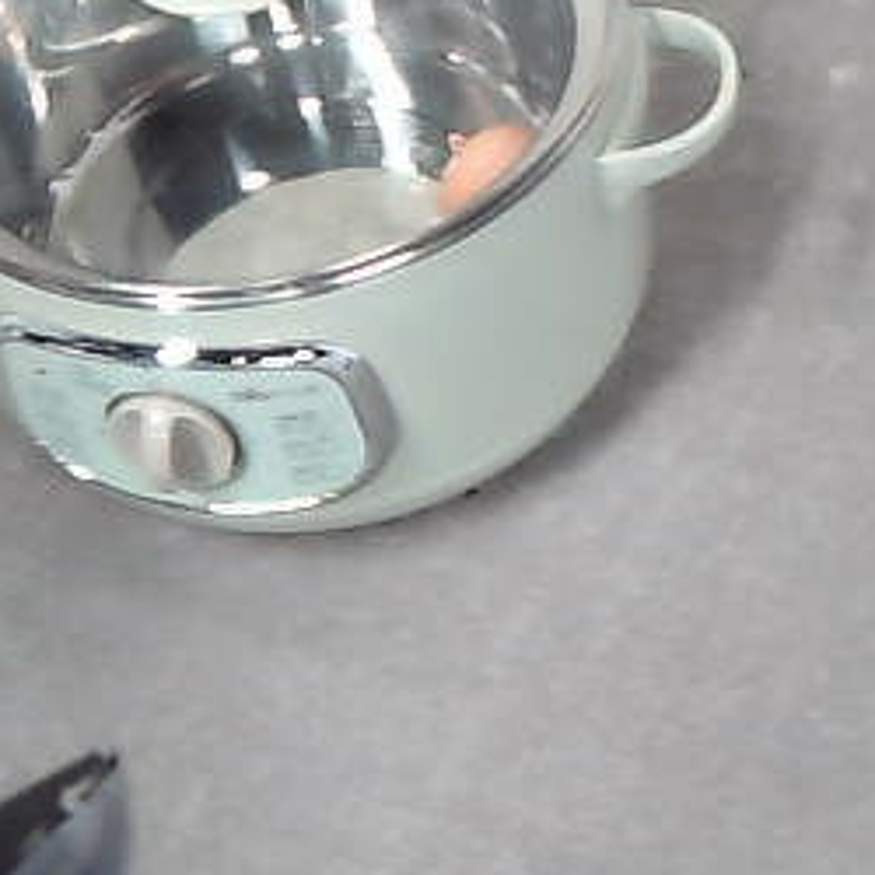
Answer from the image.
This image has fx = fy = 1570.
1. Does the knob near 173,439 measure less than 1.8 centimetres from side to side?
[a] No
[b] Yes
a
